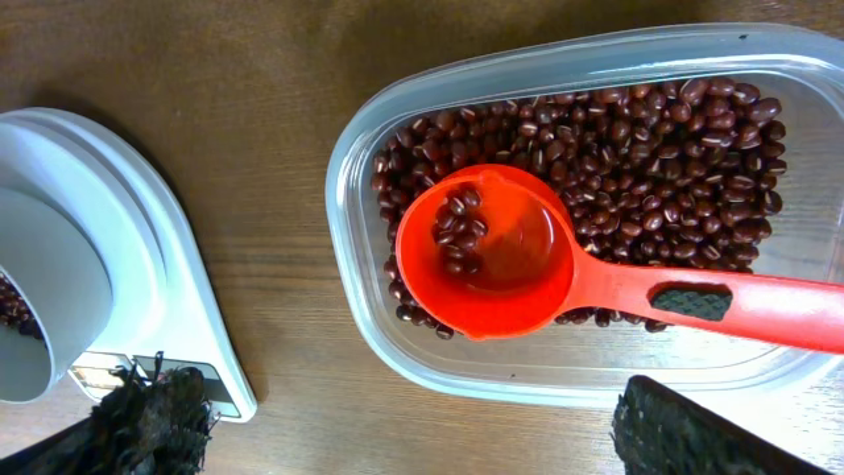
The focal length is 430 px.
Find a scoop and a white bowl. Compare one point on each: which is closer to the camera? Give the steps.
Scoop: at (541, 279), depth ~ 14.9 cm
White bowl: at (50, 264), depth ~ 20.4 cm
Depths: 14.9 < 20.4
Closer: scoop
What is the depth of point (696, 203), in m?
0.152
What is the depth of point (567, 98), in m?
0.149
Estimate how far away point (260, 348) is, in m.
0.291
